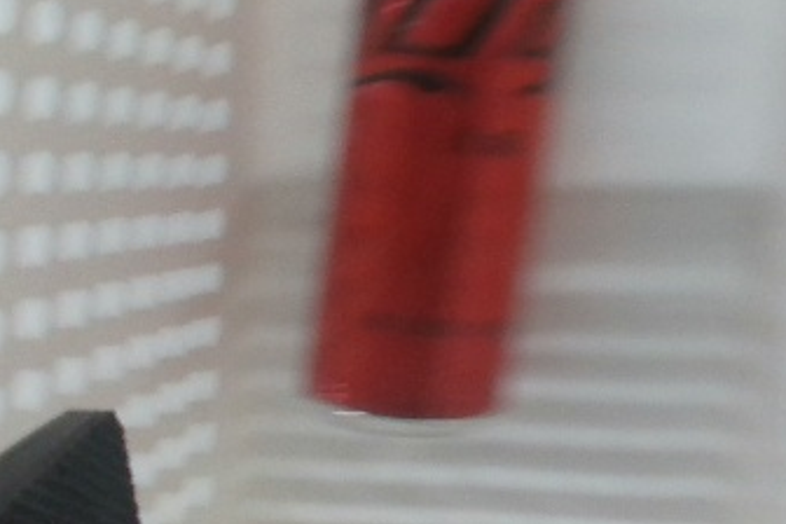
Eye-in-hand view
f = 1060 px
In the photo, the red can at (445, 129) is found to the left of the gripper.
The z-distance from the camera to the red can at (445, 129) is 251 mm.
